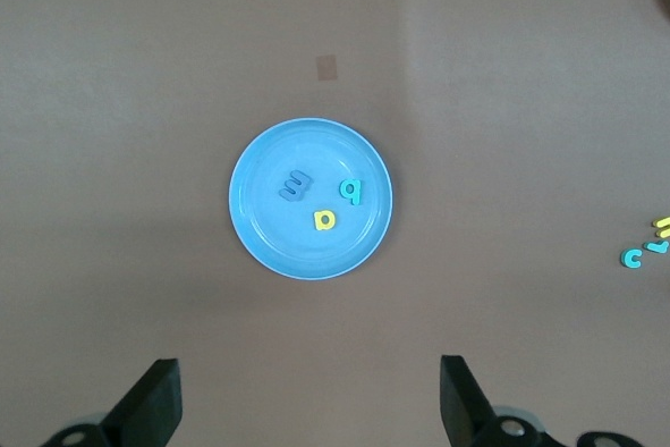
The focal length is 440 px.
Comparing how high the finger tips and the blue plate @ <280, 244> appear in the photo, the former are lower.
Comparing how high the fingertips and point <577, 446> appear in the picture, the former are higher.
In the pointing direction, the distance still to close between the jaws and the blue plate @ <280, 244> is 38.9 cm.
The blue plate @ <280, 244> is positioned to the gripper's left.
